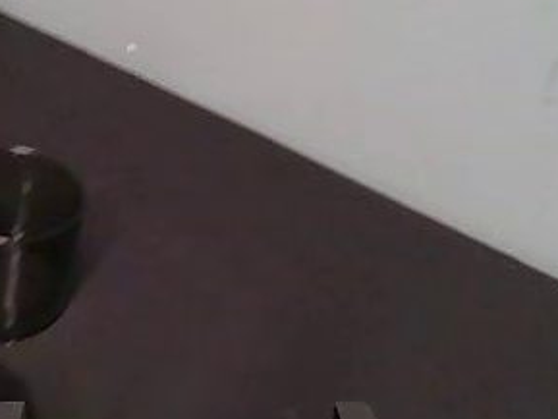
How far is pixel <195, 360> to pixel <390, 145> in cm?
21.2 cm

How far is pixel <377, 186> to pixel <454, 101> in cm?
7.6 cm

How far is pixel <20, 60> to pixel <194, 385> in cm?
28.2 cm

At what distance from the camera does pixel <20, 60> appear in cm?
49.7 cm

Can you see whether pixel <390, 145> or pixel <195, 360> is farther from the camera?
pixel <390, 145>

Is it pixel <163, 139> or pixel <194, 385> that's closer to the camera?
pixel <194, 385>

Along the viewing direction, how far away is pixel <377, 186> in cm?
50.4 cm

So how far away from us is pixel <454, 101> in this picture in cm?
45.9 cm

